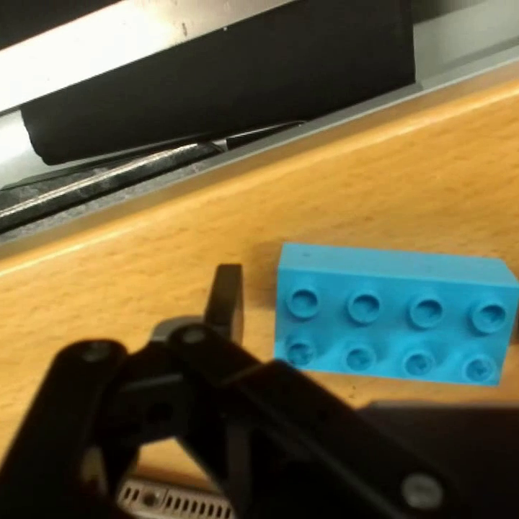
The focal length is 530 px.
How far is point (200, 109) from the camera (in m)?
0.288
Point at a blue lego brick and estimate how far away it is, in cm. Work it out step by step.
Location: (397, 314)
Endpoints: (277, 305), (512, 323)
Apparent size = √((512 − 277)² + (323 − 305)²) = 236 px
Actual size ≈ 6.5 cm
Depth = focal length × actual size / apparent size = 530 × 6.5 / 236 = 14.6 cm
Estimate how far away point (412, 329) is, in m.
0.147
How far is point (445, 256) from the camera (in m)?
0.162
